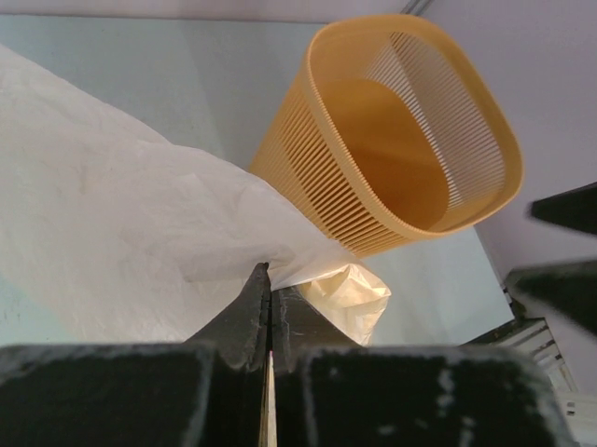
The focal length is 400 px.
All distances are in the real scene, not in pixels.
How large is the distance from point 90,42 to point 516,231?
87.0cm

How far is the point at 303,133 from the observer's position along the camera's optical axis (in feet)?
1.360

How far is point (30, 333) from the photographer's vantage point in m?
0.461

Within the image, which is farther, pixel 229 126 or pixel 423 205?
pixel 229 126

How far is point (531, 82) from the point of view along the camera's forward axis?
767mm

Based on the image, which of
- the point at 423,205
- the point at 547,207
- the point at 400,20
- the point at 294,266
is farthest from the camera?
the point at 423,205

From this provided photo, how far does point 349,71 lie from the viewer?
1.675ft

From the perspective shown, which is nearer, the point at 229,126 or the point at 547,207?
the point at 547,207

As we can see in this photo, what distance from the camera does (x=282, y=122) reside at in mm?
454

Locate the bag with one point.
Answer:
[65, 205]

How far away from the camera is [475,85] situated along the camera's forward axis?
496 millimetres

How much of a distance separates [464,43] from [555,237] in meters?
0.437

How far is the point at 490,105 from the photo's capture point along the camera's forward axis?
1.611 ft

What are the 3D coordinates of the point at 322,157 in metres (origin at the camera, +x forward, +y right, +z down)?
(0.399, 0.023, -0.065)

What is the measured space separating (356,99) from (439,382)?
0.573 metres

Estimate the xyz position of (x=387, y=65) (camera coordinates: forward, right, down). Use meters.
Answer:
(0.523, 0.114, -0.204)

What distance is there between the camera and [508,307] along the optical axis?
81.6 cm

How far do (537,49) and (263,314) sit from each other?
855 mm
